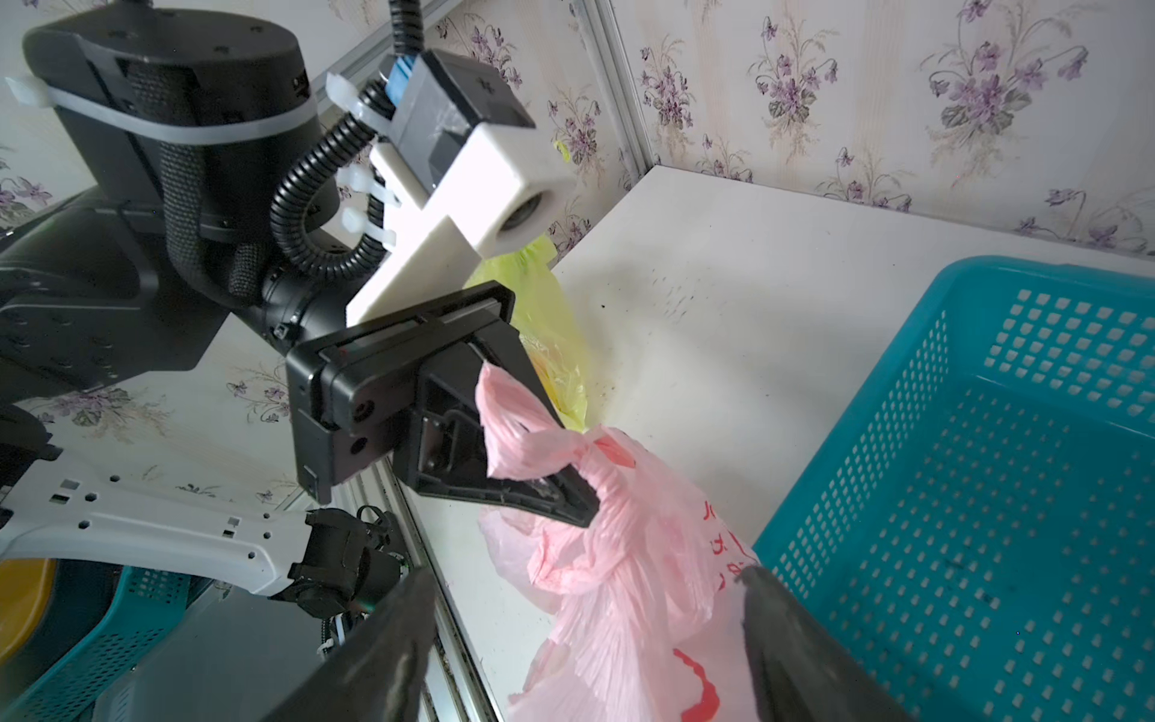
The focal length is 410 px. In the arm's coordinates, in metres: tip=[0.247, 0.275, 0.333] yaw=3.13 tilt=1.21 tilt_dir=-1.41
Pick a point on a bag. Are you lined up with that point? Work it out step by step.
Bag: pixel (626, 564)
Where the gripper would land if lowered vertically: (751, 690)
Error right in the image ≈ -0.008 m
Error up in the image ≈ 0.020 m
Image right, in the arm's axes = (cos(yaw), sin(yaw)) = (cos(3.13), sin(3.13)) = (-1.000, 0.012)
Image up, in the arm's axes = (-sin(yaw), cos(yaw)) = (-0.012, -1.000)
Move = error right · image right + error up · image up = -0.008 · (-1.000, 0.012) + 0.020 · (-0.012, -1.000) = (0.008, -0.020) m
New position = tip + move = (0.247, 0.275) + (0.008, -0.020) = (0.255, 0.255) m
Length of the move = √(0.008² + (-0.020)²) = 0.022 m
Lined up (within 0.02 m)? 0.022 ≥ 0.02, so no
